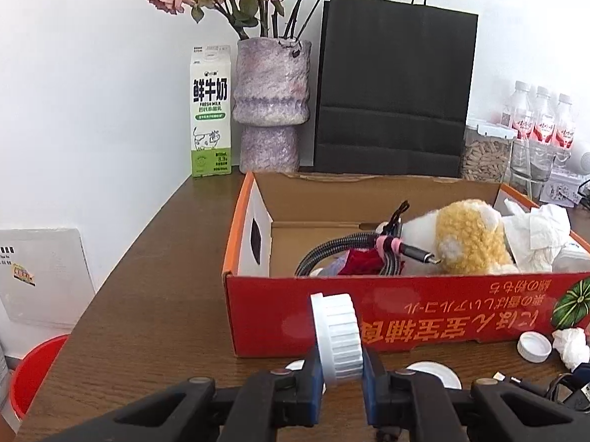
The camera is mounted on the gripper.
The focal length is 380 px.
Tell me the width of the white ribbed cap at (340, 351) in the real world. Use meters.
Maybe 0.016 meters.
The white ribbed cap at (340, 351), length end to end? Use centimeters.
around 3.3 centimeters
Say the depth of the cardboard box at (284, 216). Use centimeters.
Looks like 44.9 centimeters.
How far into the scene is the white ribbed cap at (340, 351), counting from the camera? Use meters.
Somewhere near 0.137 meters.
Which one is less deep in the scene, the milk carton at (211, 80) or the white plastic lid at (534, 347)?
The white plastic lid, by the look of it.
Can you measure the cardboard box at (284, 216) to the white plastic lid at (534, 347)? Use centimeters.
Just about 31.4 centimeters.
